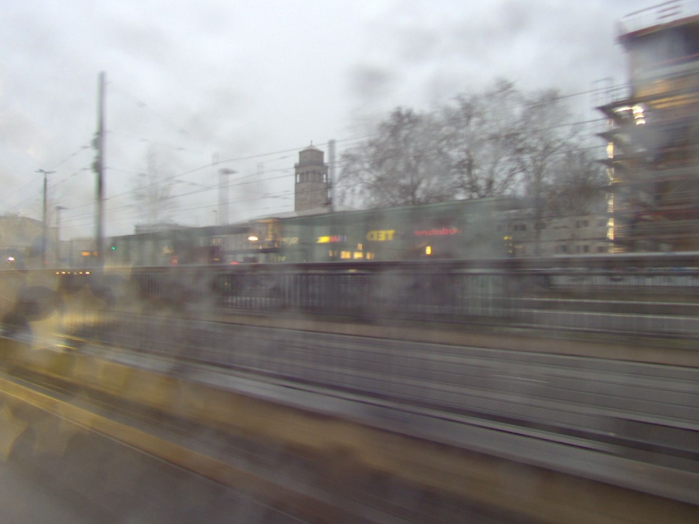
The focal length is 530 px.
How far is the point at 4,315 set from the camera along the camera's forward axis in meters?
8.17

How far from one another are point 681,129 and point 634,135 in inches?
115

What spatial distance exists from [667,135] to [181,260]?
3877cm

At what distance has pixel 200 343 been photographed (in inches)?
559

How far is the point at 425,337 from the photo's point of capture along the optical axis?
9809 mm

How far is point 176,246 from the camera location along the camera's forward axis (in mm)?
19916

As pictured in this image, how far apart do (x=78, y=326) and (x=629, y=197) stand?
47.5 meters

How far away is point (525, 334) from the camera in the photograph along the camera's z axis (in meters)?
9.88

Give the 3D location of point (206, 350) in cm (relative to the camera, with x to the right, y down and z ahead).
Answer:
(-385, 231, 1401)

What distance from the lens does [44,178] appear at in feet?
82.3

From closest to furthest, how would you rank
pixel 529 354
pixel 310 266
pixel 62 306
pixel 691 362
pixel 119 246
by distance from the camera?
pixel 62 306 < pixel 691 362 < pixel 529 354 < pixel 310 266 < pixel 119 246

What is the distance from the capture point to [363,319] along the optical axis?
10890 millimetres

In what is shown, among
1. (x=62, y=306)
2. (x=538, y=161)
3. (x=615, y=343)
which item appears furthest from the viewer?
(x=538, y=161)

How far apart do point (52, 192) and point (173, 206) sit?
10130mm

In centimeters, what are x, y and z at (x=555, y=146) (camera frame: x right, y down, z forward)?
(2386, -1305, 6326)

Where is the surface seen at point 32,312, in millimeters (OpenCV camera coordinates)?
(-4620, 716, 7445)

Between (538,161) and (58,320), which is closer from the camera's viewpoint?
(58,320)

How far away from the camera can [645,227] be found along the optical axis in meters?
41.3

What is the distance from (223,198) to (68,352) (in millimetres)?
8616

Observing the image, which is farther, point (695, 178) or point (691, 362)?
point (695, 178)

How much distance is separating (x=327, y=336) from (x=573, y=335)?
469 cm

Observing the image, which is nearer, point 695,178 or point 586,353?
point 586,353

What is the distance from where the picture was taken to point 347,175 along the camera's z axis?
209 feet
